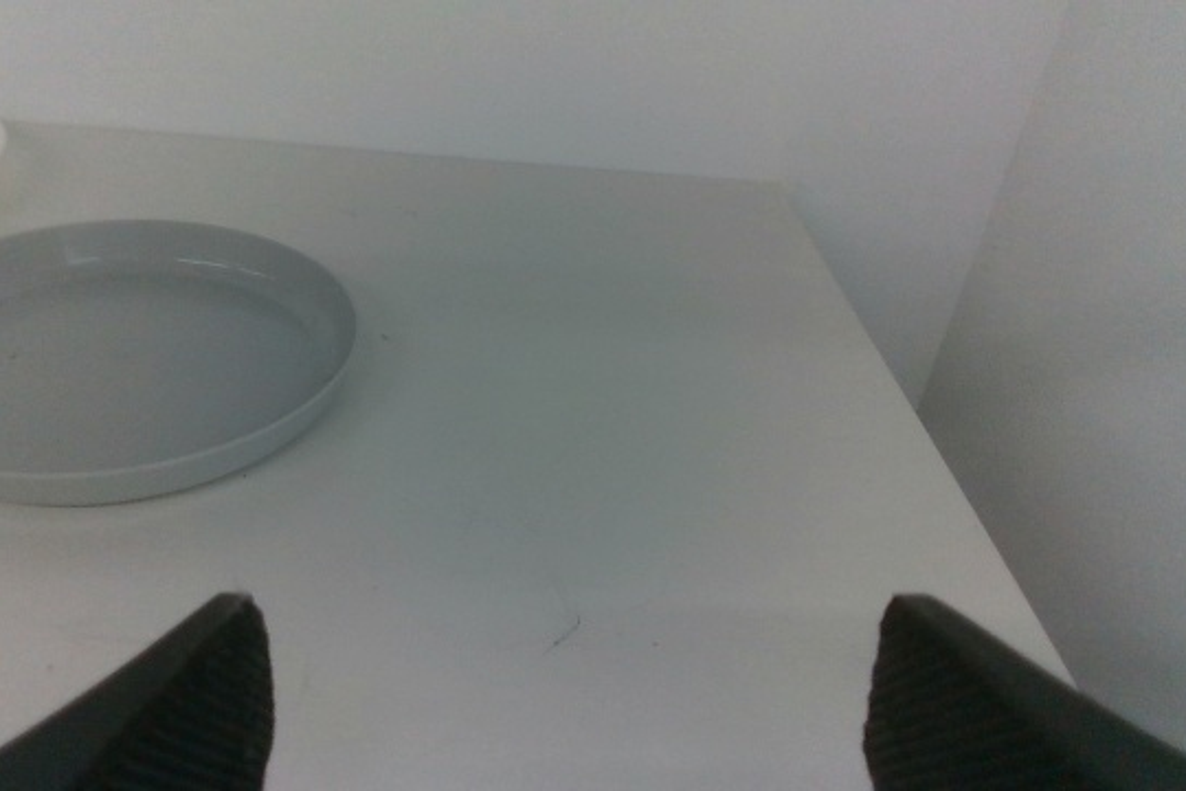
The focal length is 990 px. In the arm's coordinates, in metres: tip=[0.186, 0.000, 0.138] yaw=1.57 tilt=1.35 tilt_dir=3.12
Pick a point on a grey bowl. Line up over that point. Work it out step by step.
Grey bowl: at (99, 361)
Where the gripper would land: below the picture
Offset right in the picture ≈ -0.167 m
Offset up in the picture ≈ 0.258 m
Picture right, in the arm's axes = (cos(yaw), sin(yaw)) = (cos(1.57), sin(1.57)) = (0.001, 1.000)
Picture up, in the arm's axes = (-sin(yaw), cos(yaw)) = (-1.000, 0.001)
Move = offset right * picture right + offset up * picture up = -0.167 * (0.001, 1.000) + 0.258 * (-1.000, 0.001) = (-0.258, -0.167) m
New position = tip + move = (0.186, 0.000) + (-0.258, -0.167) = (-0.072, -0.167) m
Distance to move = sqrt((-0.258)^2 + (-0.167)^2) = 0.307 m
Lined up to begin with (within 0.02 m)? 0.307 >= 0.02, so no
